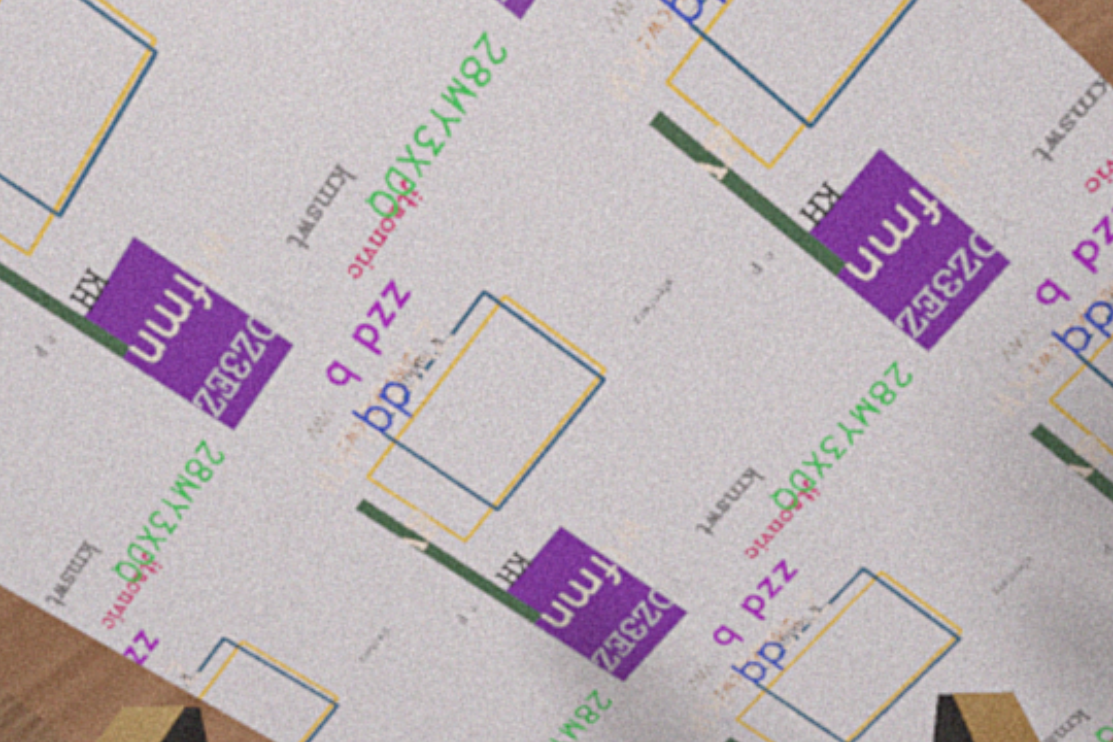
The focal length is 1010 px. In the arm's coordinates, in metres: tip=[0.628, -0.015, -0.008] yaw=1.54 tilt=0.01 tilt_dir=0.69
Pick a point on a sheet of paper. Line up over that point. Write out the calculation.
Sheet of paper: at (565, 353)
Going straight down, the gripper lands at: (605, 422)
Error right in the picture ≈ -0.006 m
Error up in the picture ≈ 0.014 m
Picture right, in the arm's axes = (cos(yaw), sin(yaw)) = (cos(1.54), sin(1.54)) = (0.031, 1.000)
Picture up, in the arm's axes = (-sin(yaw), cos(yaw)) = (-1.000, 0.031)
Move = error right × picture right + error up × picture up = -0.006 × (0.031, 1.000) + 0.014 × (-1.000, 0.031) = (-0.014, -0.006) m
Target = tip + move = (0.628, -0.015) + (-0.014, -0.006) = (0.614, -0.021) m
Length of the move = √((-0.014)² + (-0.006)²) = 0.015 m
Lined up to begin with (within 0.02 m)? 0.015 < 0.02, so yes
